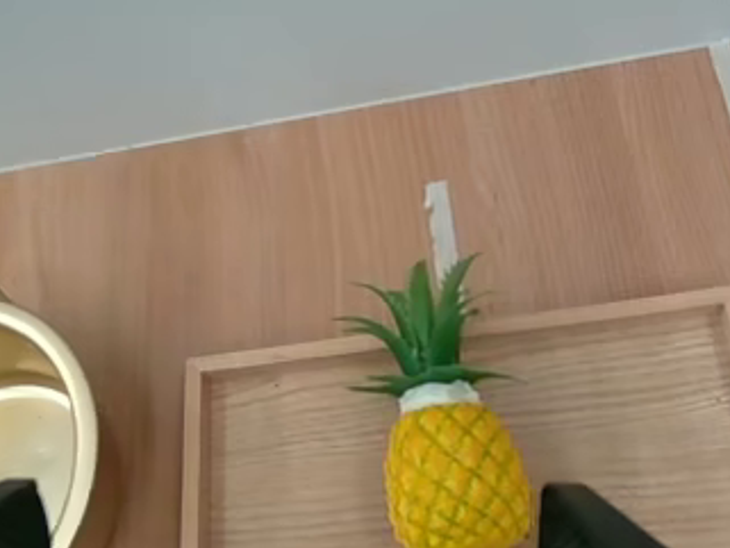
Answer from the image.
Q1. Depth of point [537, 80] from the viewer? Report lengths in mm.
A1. The depth is 485mm.

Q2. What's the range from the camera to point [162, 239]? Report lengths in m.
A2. The depth is 0.491m.

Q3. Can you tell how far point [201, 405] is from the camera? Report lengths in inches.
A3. Looks like 16.4in.

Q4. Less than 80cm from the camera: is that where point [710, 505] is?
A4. yes

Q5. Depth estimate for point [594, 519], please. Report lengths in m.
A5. Roughly 0.098m from the viewpoint.

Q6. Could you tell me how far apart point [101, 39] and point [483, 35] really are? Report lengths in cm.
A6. Approximately 19.0cm.

